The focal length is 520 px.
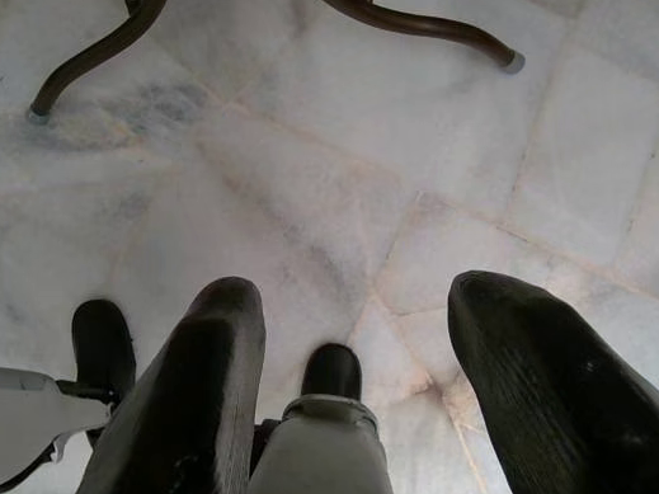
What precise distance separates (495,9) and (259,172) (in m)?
0.384

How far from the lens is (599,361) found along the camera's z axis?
2.62 inches

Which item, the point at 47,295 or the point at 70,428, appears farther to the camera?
the point at 47,295

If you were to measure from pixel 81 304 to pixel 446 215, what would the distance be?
0.489 meters

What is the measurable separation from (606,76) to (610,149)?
3.85 inches

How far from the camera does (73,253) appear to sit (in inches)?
26.12

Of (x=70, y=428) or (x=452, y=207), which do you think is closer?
(x=70, y=428)

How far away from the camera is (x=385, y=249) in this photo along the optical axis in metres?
0.662

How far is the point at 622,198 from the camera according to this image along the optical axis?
67.0cm

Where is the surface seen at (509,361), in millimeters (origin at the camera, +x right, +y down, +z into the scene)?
(26, 16, 75)

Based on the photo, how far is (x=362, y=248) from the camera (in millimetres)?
662

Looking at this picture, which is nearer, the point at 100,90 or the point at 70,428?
the point at 70,428

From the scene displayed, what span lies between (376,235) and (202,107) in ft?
0.954

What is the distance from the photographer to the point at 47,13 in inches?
27.78

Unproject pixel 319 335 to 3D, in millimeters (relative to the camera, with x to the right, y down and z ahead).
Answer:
(-14, 113, 649)

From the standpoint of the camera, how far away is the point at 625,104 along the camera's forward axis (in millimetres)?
686

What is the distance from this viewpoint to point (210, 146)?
68.1cm

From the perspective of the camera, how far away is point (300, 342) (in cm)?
64.8

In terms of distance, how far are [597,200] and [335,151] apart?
0.339 metres

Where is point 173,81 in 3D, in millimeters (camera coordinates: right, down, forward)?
(-214, -225, 691)

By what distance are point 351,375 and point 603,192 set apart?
0.397 m
